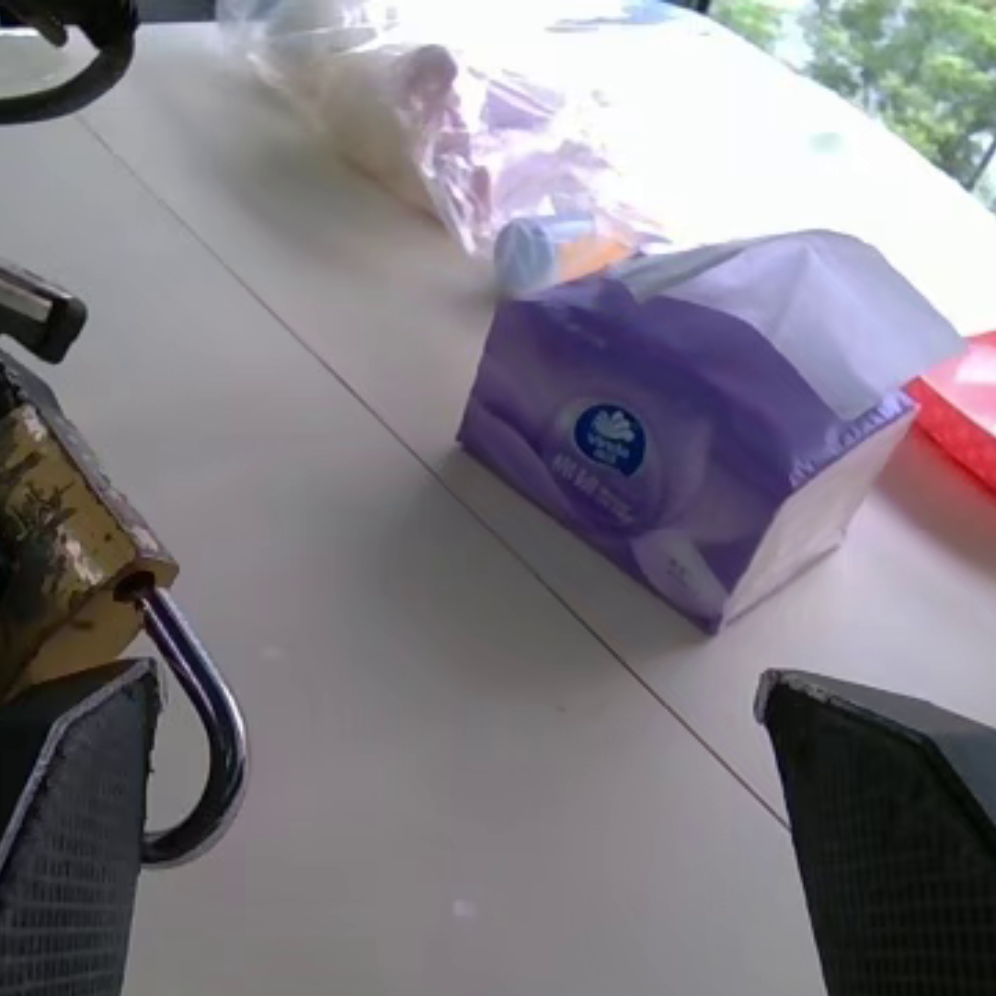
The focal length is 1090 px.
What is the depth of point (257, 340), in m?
0.440
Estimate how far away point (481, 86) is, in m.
0.485
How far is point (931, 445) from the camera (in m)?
0.484
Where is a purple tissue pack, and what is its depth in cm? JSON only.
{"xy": [644, 415], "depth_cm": 33.7}
